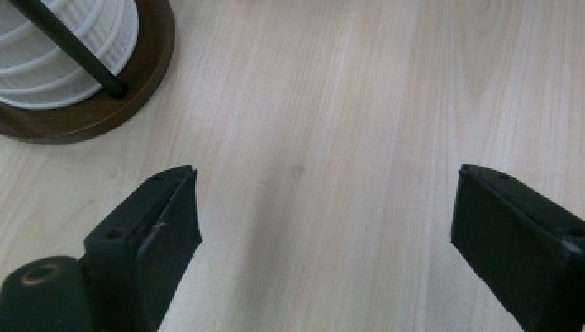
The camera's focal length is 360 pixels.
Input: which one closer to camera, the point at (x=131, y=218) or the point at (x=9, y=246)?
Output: the point at (x=131, y=218)
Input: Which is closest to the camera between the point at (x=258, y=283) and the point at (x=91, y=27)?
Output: the point at (x=91, y=27)
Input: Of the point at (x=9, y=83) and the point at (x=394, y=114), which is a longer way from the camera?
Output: the point at (x=394, y=114)
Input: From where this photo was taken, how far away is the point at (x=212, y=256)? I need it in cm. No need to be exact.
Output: around 16 cm
